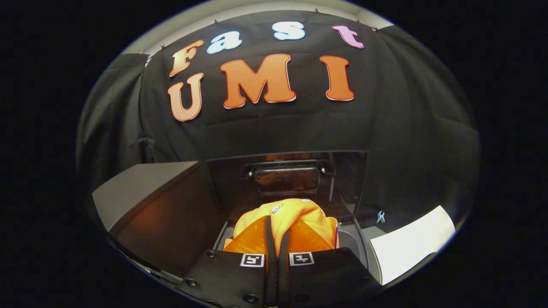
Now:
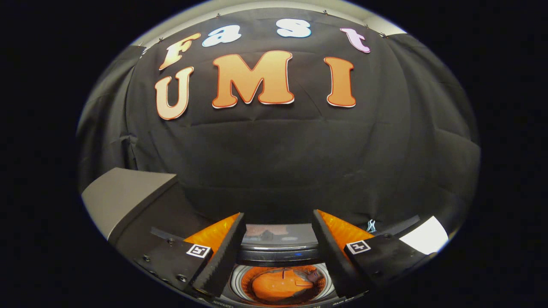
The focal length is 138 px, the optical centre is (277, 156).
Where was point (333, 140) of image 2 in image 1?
[335, 131]
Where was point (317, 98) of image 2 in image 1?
[317, 94]
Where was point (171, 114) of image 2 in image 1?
[186, 116]
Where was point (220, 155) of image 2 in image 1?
[233, 150]
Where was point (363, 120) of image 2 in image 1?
[363, 112]
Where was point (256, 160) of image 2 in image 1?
[266, 153]
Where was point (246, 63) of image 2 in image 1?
[250, 67]
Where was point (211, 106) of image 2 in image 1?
[223, 107]
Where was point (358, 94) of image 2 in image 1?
[355, 88]
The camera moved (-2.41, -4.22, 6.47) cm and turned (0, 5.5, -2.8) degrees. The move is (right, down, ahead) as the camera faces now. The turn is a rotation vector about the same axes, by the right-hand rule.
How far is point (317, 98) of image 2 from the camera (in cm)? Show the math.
In image 1: (317, 94)
Lens distortion: too large to triangulate
Depth by eye ≈ 55.4 cm
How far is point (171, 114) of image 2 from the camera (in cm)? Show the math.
In image 1: (186, 116)
Lens distortion: too large to triangulate
Depth by eye ≈ 54.4 cm
